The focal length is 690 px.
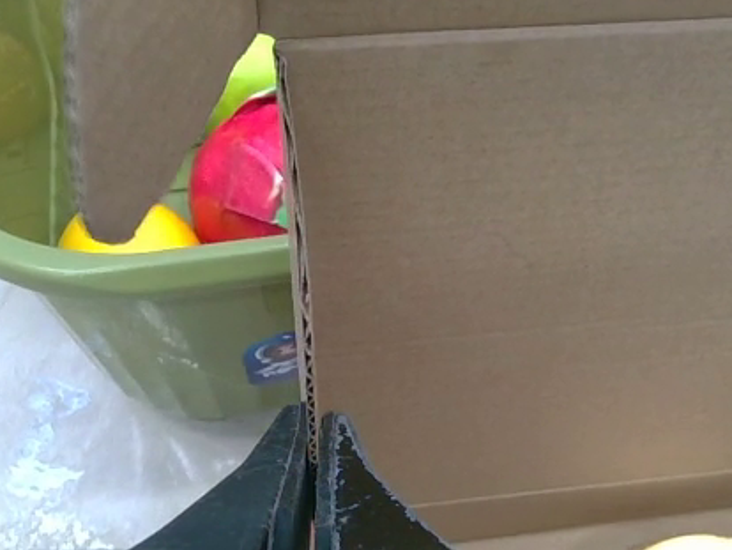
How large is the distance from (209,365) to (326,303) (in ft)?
0.310

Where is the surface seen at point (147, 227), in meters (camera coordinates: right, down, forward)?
(-0.088, -0.019, 0.279)

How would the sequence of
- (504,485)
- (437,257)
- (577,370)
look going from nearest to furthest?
1. (437,257)
2. (577,370)
3. (504,485)

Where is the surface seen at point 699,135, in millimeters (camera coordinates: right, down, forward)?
(69, -29, 145)

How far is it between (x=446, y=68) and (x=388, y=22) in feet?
0.047

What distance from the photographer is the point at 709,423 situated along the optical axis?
23.8 centimetres

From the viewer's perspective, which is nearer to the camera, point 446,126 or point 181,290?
point 446,126

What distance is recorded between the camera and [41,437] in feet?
1.035

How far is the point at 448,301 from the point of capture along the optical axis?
0.557ft

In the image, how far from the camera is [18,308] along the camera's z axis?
35.2 centimetres

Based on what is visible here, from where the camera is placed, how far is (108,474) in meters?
0.308

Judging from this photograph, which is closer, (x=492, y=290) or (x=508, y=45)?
(x=508, y=45)

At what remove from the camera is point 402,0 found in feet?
0.377

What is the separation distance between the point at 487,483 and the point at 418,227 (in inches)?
5.22

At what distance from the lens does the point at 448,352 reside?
185mm

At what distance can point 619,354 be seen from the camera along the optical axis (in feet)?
0.650

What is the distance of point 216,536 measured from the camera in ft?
0.265

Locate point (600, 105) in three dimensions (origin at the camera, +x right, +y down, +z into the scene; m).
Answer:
(0.045, -0.033, 0.135)

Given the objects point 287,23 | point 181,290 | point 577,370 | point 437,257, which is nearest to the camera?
point 287,23

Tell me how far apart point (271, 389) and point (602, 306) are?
0.142 meters

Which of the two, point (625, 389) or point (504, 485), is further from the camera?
point (504, 485)
